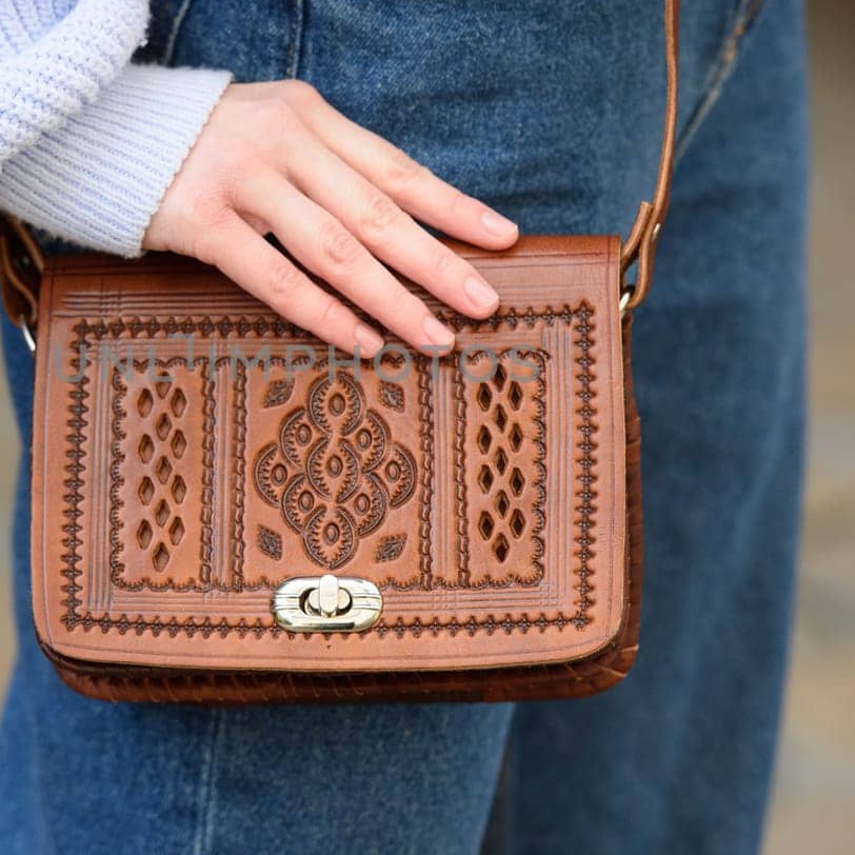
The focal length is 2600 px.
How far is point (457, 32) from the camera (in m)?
0.964
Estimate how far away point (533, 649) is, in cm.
94.6
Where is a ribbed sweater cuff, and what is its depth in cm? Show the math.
Pixel: (110, 158)
Edges: (28, 222), (227, 72)
Apparent size = √((227 - 28)² + (222 - 72)²) = 249 px
Actual size ≈ 9.1 cm
Depth = focal length × actual size / apparent size = 2600 × 9.1 / 249 = 95.0 cm
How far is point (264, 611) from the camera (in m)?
0.953
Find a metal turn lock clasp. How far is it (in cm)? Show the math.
Pixel: (326, 604)
Edges: (273, 604), (380, 602)
Apparent size = √((380 - 273)² + (604 - 602)²) = 107 px
Actual size ≈ 3.9 cm
Depth = focal length × actual size / apparent size = 2600 × 3.9 / 107 = 94.8 cm
